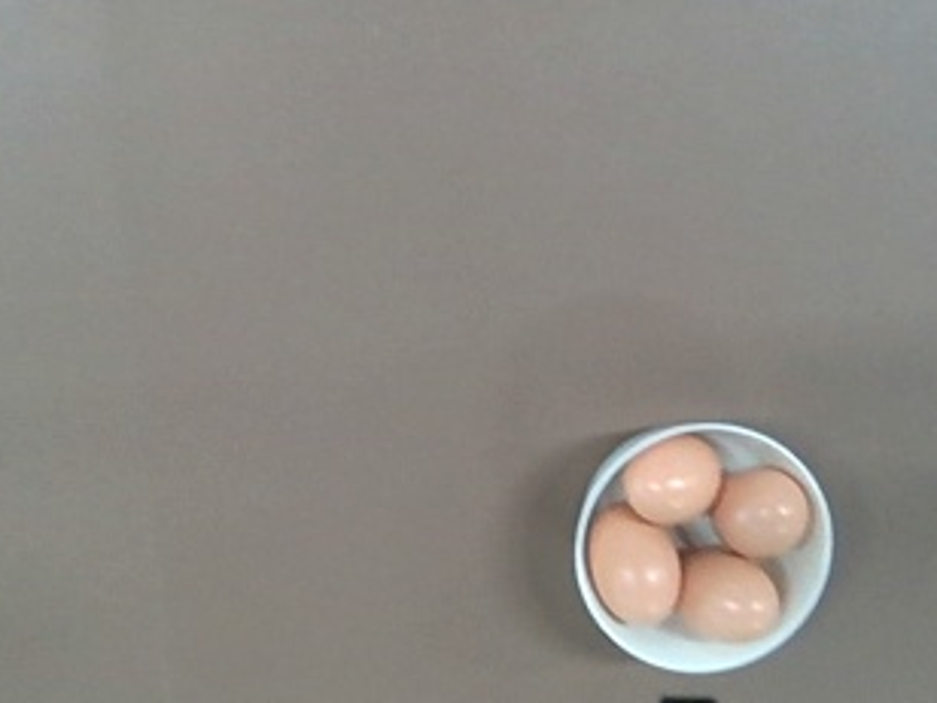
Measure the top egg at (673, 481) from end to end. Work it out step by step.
Actual size ≈ 4.7 cm
Edge pixels: (628, 504), (718, 459)
Size in pixels = sqrt((718 - 628)^2 + (504 - 459)^2) = 101 px
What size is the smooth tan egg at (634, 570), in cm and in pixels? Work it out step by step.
Actual size ≈ 4.8 cm
Edge pixels: (634, 515), (634, 622)
Size in pixels = 622 - 515 = 107 px
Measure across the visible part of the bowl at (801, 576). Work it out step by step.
Actual size ≈ 11.4 cm
Edge pixels: (704, 424), (704, 671)
Size in pixels = 671 - 424 = 247 px
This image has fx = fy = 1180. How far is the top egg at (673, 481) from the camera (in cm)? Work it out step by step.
Distance from the camera = focal length * actual size / size in pixels = 1180 * 4.7 / 101 = 54.9 cm
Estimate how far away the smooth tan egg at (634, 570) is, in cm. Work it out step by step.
Distance from the camera = focal length * actual size / size in pixels = 1180 * 4.8 / 107 = 52.9 cm
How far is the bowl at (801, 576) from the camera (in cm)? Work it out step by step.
Distance from the camera = focal length * actual size / size in pixels = 1180 * 11.4 / 247 = 54.5 cm
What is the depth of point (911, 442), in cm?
58.0
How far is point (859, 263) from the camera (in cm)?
56.8
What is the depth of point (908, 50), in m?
0.55
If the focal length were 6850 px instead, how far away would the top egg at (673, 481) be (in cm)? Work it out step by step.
Distance from the camera = focal length * actual size / size in pixels = 6850 * 4.7 / 101 = 318.8 cm
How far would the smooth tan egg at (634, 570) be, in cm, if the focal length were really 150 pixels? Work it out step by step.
Distance from the camera = focal length * actual size / size in pixels = 150 * 4.8 / 107 = 6.7 cm
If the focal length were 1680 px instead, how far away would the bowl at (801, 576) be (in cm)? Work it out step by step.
Distance from the camera = focal length * actual size / size in pixels = 1680 * 11.4 / 247 = 77.5 cm
